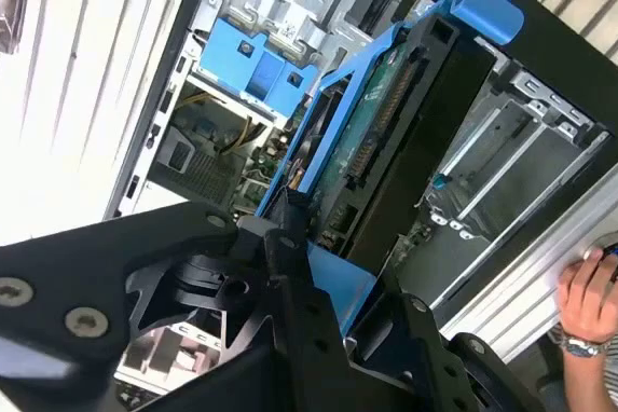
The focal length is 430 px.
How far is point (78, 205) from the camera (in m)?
0.597
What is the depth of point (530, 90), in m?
0.328
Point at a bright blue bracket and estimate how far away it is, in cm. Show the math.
Pixel: (237, 58)
Opposite edges: (207, 42), (307, 91)
Apparent size = √((307 - 207)² + (91 - 42)²) = 111 px
Physical size ≈ 8.2 cm
Distance = focal length · physical size / apparent size = 430 · 8.2 / 111 = 31.8 cm
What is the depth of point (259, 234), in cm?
12.2
